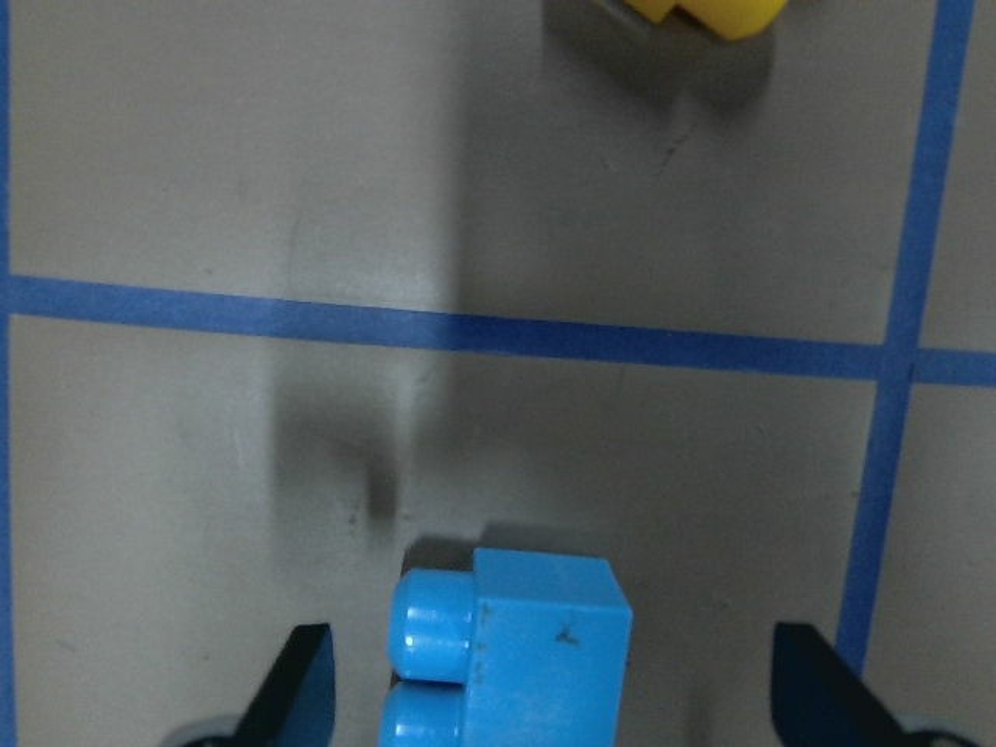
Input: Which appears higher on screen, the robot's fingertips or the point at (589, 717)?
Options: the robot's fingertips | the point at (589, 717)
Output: the robot's fingertips
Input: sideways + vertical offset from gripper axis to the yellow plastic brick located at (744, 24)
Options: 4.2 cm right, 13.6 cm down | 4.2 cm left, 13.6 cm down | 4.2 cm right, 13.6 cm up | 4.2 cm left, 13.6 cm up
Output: 4.2 cm right, 13.6 cm up
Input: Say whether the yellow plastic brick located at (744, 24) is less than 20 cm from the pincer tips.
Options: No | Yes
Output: Yes
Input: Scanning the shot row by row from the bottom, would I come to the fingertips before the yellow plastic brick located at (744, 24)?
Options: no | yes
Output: yes
